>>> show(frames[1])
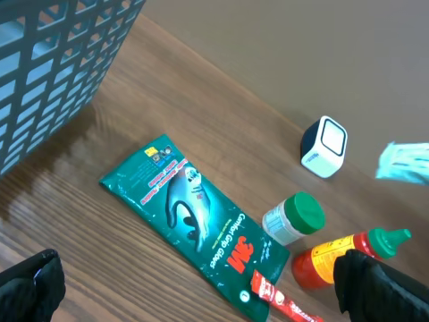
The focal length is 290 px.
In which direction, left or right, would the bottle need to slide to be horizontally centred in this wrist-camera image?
left
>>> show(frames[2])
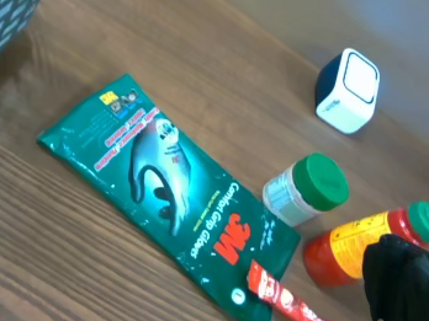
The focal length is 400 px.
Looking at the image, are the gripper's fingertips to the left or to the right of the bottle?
left
